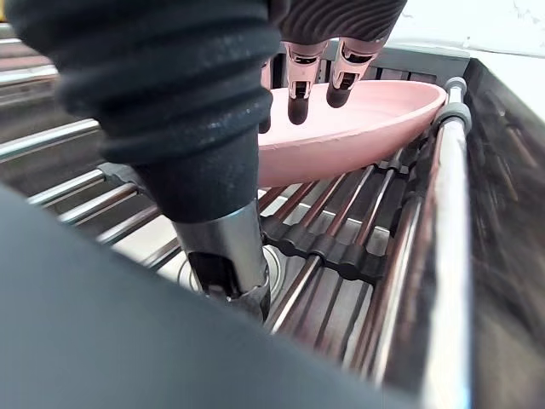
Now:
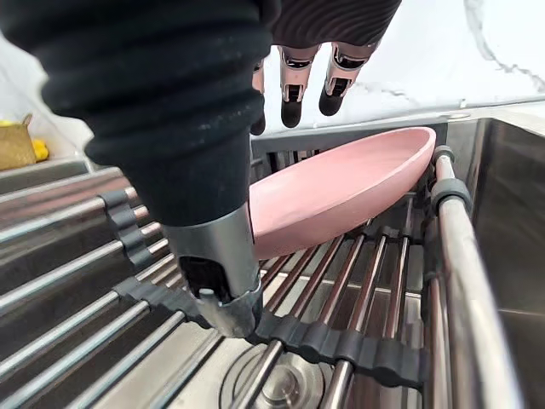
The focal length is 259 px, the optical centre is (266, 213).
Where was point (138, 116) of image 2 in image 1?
on the gripper
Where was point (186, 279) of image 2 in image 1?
on the gripper
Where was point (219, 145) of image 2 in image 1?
on the gripper
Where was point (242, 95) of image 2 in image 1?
on the gripper
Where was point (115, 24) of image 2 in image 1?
on the gripper
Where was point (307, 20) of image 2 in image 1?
on the gripper
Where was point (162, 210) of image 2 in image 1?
on the gripper
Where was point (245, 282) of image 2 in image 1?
on the gripper
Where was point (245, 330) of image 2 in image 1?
on the gripper
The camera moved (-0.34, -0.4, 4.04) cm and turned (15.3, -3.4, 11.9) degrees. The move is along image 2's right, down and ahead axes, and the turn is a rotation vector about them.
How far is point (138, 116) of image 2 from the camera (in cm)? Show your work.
In image 1: it moves with the camera, so can't triangulate
Depth by eye ≈ 4.4 cm
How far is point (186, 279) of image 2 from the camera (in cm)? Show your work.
In image 1: it moves with the camera, so can't triangulate
Depth by eye ≈ 6.5 cm
